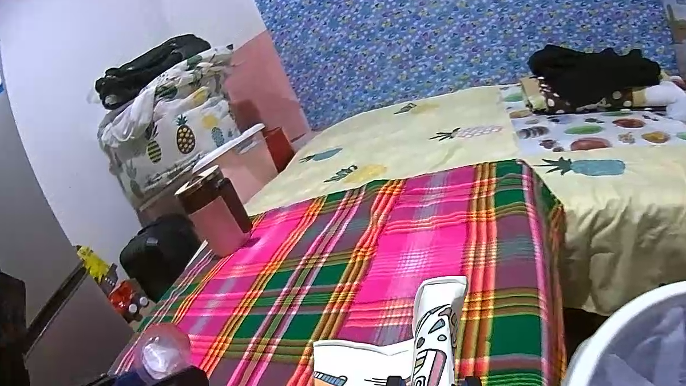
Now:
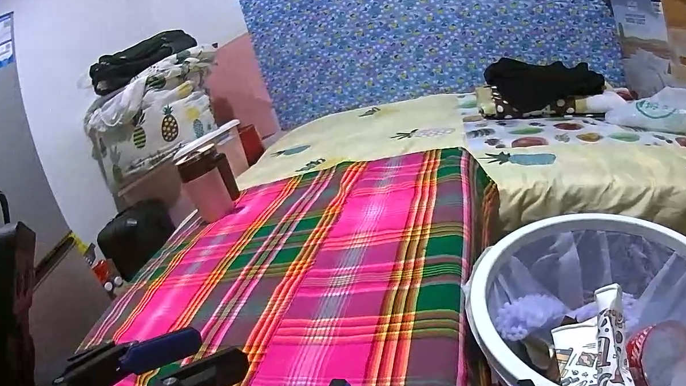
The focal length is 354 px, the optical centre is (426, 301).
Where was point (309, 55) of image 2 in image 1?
[335, 50]
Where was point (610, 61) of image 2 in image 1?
[660, 47]
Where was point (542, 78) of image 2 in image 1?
[594, 68]
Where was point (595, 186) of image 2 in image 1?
[677, 205]
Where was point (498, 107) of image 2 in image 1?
[548, 101]
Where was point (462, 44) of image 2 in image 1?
[501, 31]
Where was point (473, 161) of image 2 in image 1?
[536, 179]
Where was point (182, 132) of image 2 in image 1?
[200, 142]
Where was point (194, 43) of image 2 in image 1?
[207, 46]
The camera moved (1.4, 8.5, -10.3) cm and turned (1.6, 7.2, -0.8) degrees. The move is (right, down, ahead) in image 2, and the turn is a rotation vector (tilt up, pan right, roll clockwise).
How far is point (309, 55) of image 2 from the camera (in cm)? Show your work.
Match in image 1: (335, 50)
Lens distortion: too large to triangulate
Depth by eye ≈ 125.4 cm
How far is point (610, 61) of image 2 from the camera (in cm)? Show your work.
Match in image 1: (660, 47)
Lens distortion: too large to triangulate
Depth by eye ≈ 109.5 cm
